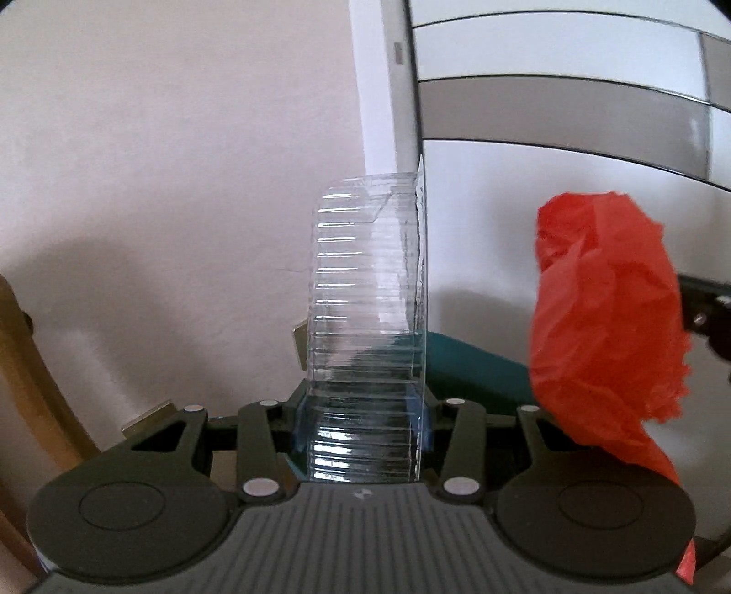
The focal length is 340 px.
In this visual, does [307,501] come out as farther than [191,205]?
No

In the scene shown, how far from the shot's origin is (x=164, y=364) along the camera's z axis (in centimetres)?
47.9

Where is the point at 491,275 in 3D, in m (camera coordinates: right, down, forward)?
(0.224, -0.054, 0.598)

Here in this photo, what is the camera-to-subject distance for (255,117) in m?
0.475

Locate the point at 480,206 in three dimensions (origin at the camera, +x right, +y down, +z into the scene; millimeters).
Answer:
(193, -172, 558)

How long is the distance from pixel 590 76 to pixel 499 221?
0.295 metres

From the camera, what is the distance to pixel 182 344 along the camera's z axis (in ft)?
1.626

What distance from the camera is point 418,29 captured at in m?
0.475

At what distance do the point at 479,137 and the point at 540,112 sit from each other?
11.9cm

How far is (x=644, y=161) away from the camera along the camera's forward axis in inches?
12.76

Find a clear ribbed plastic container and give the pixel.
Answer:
[366, 311]

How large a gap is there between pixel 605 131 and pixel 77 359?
0.824 meters

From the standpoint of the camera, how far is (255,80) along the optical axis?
0.450 metres

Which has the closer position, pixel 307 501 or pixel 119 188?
pixel 307 501

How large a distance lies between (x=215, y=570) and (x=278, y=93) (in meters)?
0.614

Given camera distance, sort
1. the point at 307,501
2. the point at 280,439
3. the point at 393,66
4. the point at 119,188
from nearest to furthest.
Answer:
the point at 307,501
the point at 280,439
the point at 119,188
the point at 393,66

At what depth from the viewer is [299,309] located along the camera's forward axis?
2.143 ft

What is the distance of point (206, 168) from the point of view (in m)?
0.449
